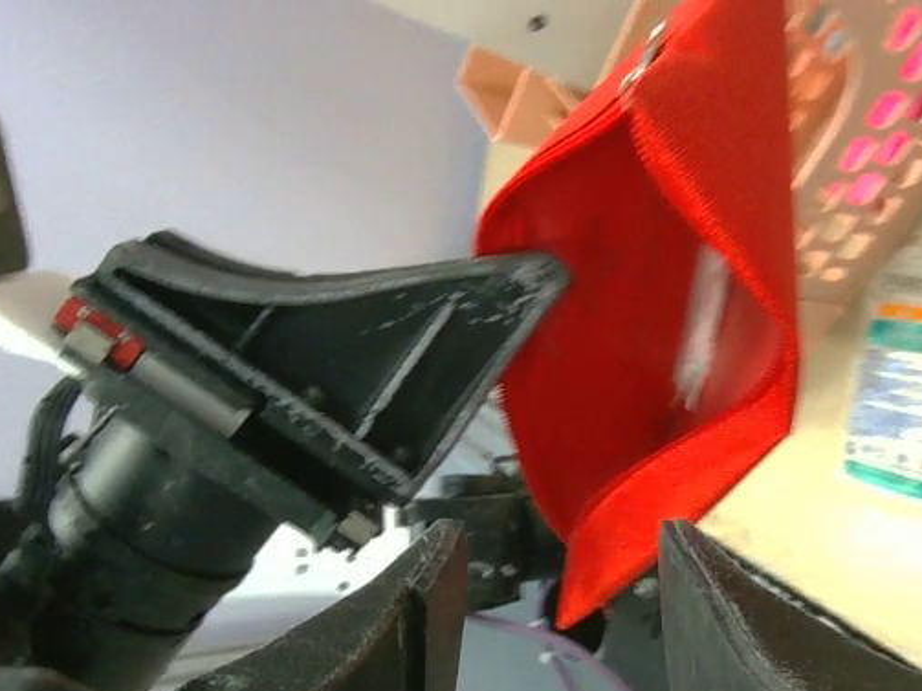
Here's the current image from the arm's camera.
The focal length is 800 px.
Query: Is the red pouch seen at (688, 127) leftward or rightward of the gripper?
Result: Right
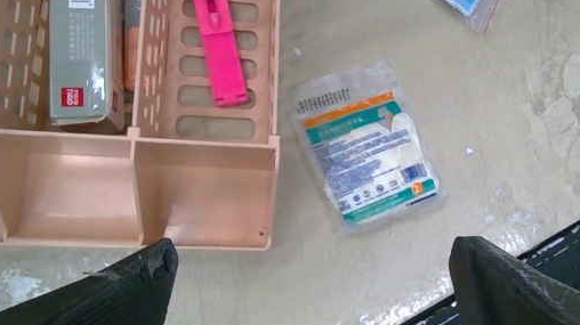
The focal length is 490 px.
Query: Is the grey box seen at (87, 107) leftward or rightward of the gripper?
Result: Left
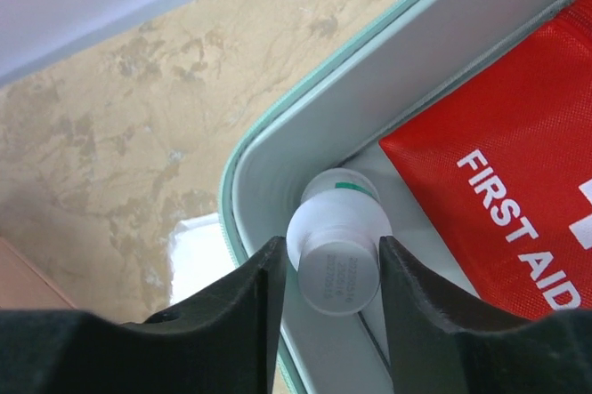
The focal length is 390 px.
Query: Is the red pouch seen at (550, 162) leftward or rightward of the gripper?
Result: Right
